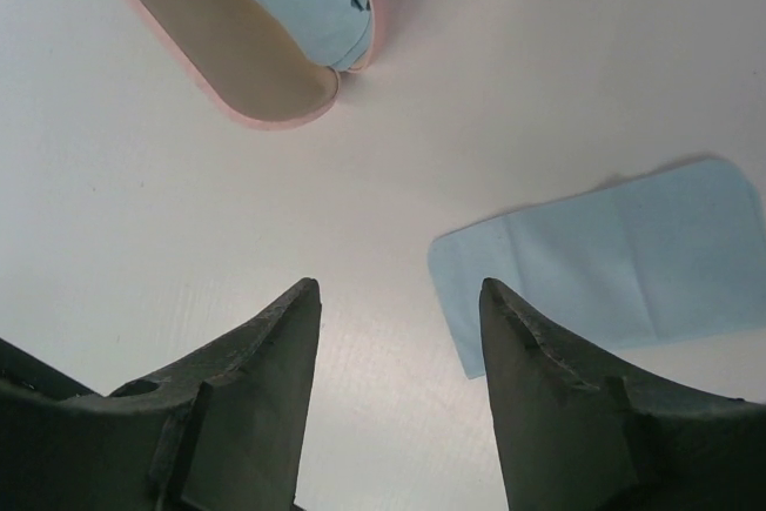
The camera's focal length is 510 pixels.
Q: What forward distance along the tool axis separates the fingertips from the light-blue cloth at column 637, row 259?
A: 4.0 centimetres
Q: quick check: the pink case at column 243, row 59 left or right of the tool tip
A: Left
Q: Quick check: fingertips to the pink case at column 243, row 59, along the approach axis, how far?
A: 12.1 centimetres
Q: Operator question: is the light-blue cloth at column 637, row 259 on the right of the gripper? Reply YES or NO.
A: YES
